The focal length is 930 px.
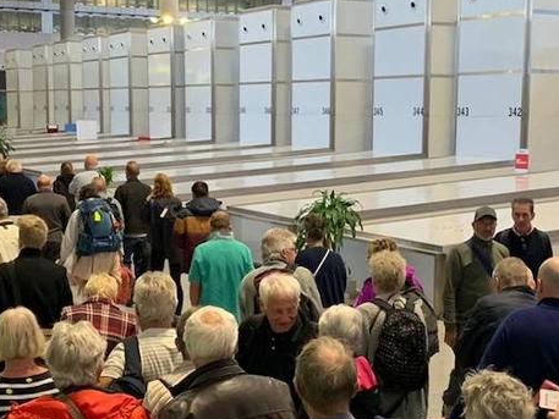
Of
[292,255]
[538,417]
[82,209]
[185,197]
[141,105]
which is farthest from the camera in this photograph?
[141,105]

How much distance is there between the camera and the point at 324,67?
18540 mm

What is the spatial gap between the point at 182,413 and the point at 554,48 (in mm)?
12497

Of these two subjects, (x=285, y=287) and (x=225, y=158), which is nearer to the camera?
(x=285, y=287)

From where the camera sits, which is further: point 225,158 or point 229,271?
point 225,158

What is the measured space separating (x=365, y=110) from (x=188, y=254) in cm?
985

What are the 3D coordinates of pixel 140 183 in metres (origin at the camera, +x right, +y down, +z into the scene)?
(-1.50, -0.29, 10.17)

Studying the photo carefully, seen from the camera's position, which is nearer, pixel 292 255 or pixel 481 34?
pixel 292 255

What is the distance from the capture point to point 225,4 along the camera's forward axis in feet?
204

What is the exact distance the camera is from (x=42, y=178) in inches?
421

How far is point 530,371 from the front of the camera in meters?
3.90

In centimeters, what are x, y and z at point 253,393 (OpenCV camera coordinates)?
(-8, 61, 311)

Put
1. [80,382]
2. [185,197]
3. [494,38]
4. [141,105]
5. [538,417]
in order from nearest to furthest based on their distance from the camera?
[80,382]
[538,417]
[185,197]
[494,38]
[141,105]

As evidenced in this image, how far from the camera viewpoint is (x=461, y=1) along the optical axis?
50.2 ft

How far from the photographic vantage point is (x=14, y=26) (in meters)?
56.3

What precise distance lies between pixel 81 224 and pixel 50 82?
2810 centimetres

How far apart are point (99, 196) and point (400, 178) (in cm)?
588

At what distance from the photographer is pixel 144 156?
62.6ft

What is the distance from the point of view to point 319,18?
18.6 meters

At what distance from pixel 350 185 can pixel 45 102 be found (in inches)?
983

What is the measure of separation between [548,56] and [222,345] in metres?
12.2

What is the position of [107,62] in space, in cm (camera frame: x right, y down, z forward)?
(-543, -466, 2952)

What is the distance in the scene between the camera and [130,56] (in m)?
27.3
